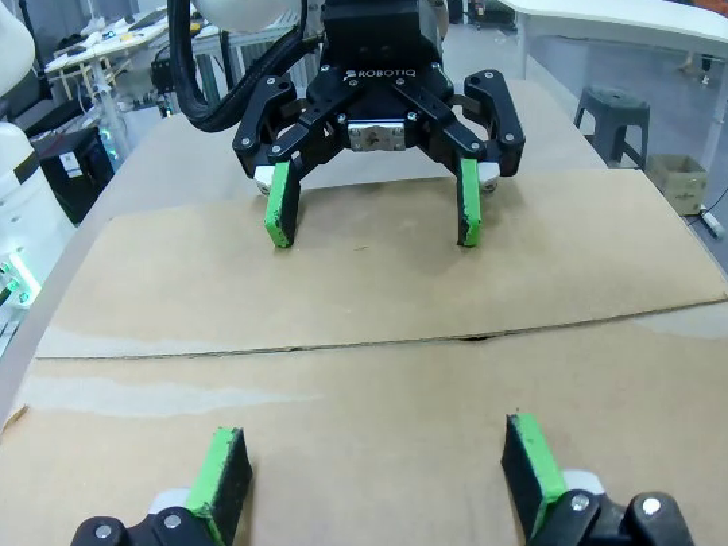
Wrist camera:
The spot at (88, 538) and the spot at (468, 326): which one is nearer to the camera?
the spot at (88, 538)
The spot at (448, 123) and the spot at (419, 353): which one is nearer to the camera?
the spot at (419, 353)
The spot at (561, 417) and the spot at (318, 310): which one is nearer to the camera?
the spot at (561, 417)
Compute the norm of the vector from the spot at (318, 310) to the spot at (561, 417). [millimeters] No need to be exact.
approx. 119 mm
